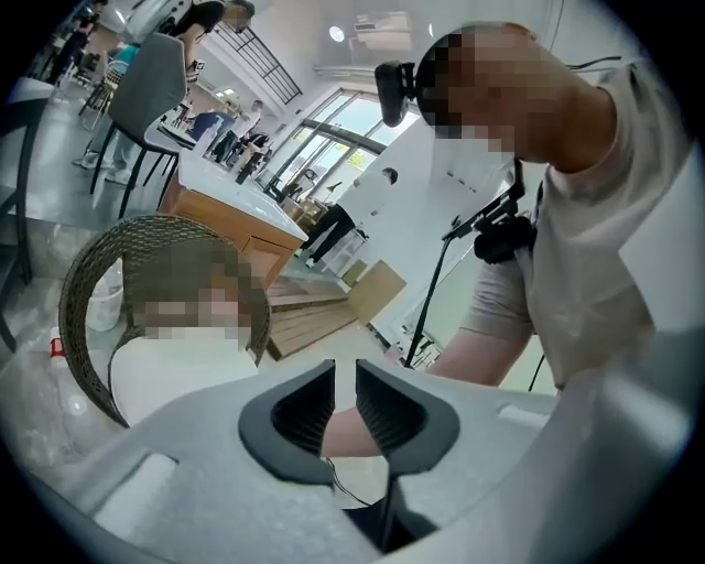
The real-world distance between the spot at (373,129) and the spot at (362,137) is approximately 0.39 meters.
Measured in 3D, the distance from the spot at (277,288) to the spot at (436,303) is 2.52 meters.
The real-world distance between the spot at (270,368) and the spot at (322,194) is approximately 3.89 meters.
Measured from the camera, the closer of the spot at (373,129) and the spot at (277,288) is the spot at (277,288).
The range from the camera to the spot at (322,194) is 3.77 meters.
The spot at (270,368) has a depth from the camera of 0.95 meters.
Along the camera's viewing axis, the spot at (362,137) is 3.48 meters out.
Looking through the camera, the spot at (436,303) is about 2.67 meters away.
